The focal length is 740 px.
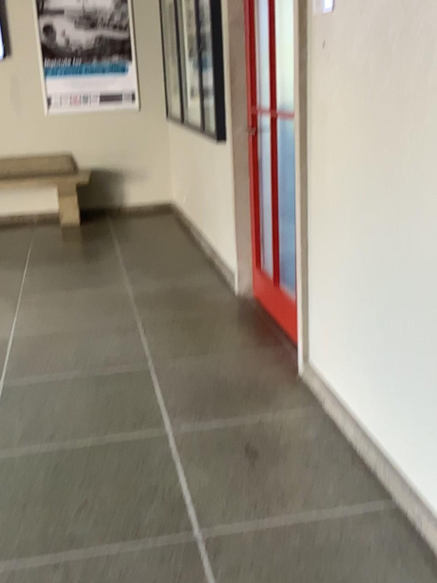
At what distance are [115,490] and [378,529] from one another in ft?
2.86

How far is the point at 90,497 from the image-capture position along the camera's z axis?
247cm

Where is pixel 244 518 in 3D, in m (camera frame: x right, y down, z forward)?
(0.08, 0.71, 2.31)

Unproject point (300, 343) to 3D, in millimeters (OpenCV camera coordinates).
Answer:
(357, 226, 3227)

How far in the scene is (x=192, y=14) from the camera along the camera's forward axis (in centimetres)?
478

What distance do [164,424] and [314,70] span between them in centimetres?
148

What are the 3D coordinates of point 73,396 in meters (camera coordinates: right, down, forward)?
(-0.64, 0.46, 3.24)

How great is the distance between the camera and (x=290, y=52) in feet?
10.9

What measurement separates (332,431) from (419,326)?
86cm

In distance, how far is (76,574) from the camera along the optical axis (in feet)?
6.87

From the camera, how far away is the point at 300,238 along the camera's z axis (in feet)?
10.00

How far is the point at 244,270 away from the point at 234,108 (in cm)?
91

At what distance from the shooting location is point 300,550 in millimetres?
2152

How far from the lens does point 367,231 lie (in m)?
2.45

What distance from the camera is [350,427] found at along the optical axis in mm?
2800

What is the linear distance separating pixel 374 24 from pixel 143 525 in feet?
5.49

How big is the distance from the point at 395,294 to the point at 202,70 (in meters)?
2.89

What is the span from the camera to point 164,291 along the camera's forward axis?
462 centimetres
